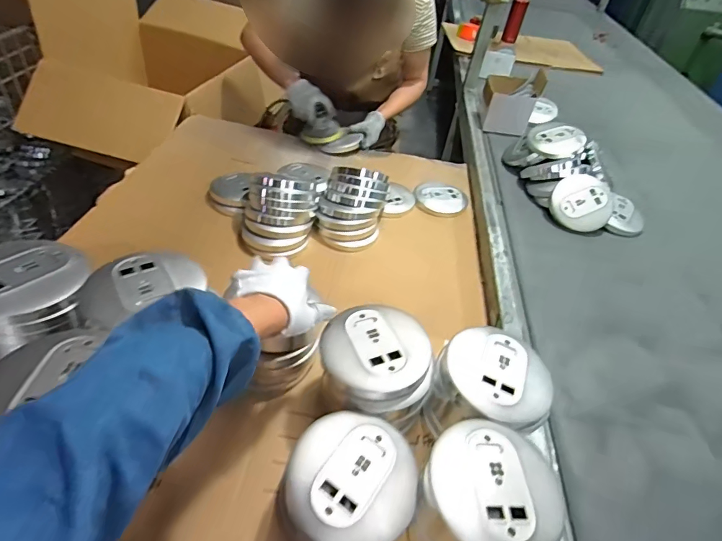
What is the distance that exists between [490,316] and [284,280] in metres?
0.411

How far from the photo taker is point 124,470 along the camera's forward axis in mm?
239

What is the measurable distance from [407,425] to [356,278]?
316 mm

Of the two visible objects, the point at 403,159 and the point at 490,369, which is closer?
the point at 490,369

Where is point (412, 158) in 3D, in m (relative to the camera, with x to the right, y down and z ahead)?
(0.136, -0.295, 1.124)

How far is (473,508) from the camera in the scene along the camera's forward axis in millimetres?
393

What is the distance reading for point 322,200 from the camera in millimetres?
870

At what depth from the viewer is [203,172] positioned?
954 millimetres

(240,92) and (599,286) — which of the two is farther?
(240,92)

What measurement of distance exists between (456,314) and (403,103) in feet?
2.405

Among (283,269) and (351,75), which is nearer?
(283,269)

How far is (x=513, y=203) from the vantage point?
94.3cm

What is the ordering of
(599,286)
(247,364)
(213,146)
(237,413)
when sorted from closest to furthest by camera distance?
(247,364) < (237,413) < (599,286) < (213,146)

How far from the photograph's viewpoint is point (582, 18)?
6.917 feet

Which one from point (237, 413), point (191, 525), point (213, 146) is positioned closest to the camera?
point (191, 525)

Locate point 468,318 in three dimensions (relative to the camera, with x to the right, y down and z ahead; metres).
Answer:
(0.186, 0.083, 0.737)

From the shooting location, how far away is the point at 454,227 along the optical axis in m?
0.931

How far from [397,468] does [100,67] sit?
4.765 ft

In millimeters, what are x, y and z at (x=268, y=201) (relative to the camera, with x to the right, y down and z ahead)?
(-176, -132, 812)

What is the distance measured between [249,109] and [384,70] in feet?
1.573

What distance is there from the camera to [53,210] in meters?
1.296

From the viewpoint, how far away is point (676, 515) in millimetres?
493

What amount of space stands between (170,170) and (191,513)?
0.708 m
